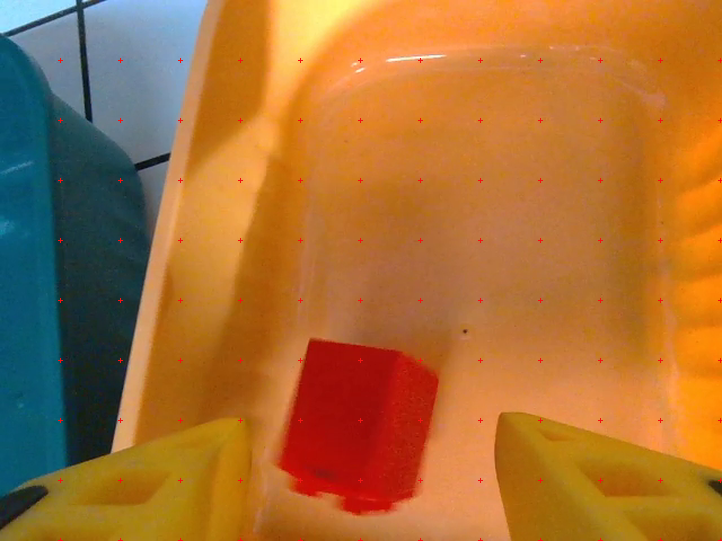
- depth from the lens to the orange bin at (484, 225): 162 mm.
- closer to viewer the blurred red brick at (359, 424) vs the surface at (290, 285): The blurred red brick at (359, 424).
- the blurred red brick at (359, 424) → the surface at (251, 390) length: 50 mm.
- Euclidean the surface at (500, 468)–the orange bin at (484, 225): 93 mm.
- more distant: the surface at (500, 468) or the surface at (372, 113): The surface at (372, 113).
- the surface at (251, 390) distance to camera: 153 mm.
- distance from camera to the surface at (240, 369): 148 mm.
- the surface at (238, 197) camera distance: 142 mm.
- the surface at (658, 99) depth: 155 mm.
